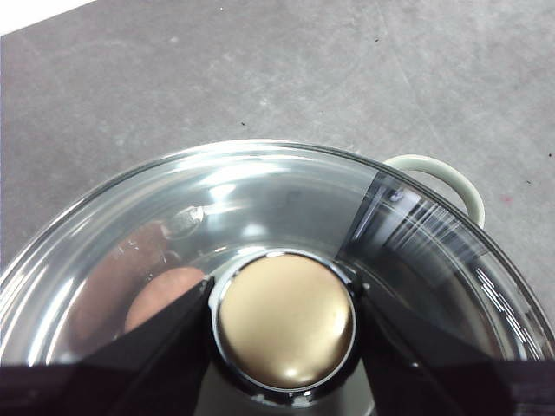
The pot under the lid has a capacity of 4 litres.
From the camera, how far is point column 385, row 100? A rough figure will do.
0.45 m
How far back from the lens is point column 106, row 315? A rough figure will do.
0.18 m
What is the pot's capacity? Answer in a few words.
4 litres
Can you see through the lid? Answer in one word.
Yes
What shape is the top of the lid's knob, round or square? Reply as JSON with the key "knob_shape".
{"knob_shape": "round"}
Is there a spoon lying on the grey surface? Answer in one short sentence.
No, there is no spoon on the grey surface.
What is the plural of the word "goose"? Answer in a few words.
Geese
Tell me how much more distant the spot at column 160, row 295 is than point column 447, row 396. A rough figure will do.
0.11 m
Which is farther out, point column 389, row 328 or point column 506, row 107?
Point column 506, row 107
